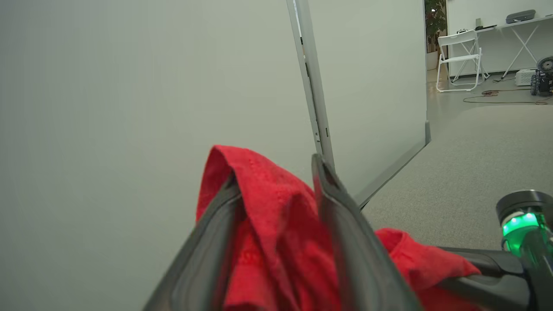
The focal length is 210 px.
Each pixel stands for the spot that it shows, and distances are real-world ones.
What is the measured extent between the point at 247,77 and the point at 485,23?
4295 mm

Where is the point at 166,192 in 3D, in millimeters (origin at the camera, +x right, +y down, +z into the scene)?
(-250, 101, 468)

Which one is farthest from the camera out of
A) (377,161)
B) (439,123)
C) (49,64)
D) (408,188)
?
(439,123)

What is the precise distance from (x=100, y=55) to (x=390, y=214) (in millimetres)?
694

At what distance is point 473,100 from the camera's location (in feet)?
8.149

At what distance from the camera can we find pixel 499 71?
301.9 cm

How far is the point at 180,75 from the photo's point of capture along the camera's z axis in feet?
1.485

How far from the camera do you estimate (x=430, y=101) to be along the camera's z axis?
2.838 m

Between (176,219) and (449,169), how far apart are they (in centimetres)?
74.6

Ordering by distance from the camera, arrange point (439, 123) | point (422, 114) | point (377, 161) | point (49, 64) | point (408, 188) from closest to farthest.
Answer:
point (49, 64), point (408, 188), point (377, 161), point (422, 114), point (439, 123)

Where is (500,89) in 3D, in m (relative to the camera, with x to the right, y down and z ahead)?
(2.855, -0.754, 2.556)

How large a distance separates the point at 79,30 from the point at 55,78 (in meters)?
0.090

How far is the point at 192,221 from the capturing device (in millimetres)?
510

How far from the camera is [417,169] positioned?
2.106 feet

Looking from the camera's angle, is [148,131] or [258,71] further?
[258,71]

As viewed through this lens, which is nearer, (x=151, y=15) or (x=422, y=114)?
(x=151, y=15)

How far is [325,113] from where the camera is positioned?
2.517 feet

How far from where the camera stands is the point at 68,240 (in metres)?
0.365

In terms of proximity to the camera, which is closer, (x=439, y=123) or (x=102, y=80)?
(x=102, y=80)

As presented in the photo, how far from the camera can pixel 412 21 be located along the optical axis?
3.594 ft

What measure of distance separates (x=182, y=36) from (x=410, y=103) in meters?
1.210

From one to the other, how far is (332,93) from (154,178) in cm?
63.3

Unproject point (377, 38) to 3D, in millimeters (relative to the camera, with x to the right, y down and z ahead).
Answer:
(440, -484, 912)
